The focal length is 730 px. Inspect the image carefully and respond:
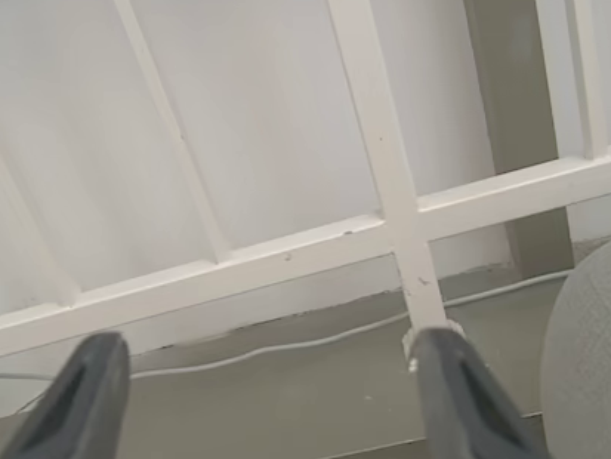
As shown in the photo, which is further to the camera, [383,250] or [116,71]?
[116,71]

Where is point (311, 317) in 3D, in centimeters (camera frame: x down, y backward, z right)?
(12.5, -101.4, 0.9)

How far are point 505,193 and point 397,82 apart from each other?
0.28 m

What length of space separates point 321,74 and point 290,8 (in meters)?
0.09

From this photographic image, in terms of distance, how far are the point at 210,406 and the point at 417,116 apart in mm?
463

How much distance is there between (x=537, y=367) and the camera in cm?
76.2

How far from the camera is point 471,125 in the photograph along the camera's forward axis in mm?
991

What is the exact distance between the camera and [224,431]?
818 millimetres

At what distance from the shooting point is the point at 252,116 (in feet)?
3.23

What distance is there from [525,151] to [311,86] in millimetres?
282

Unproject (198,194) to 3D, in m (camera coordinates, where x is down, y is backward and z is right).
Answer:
(-0.036, -0.766, -0.112)

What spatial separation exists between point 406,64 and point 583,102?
0.903 ft

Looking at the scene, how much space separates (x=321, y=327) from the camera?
981 millimetres

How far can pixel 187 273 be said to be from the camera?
2.638ft

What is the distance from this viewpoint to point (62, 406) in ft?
0.29

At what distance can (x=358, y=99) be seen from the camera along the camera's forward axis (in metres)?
0.72

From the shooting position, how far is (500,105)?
90.9cm

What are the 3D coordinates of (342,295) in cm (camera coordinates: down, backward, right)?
(9.7, -104.9, 5.4)

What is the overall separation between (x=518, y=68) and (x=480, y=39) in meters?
0.06
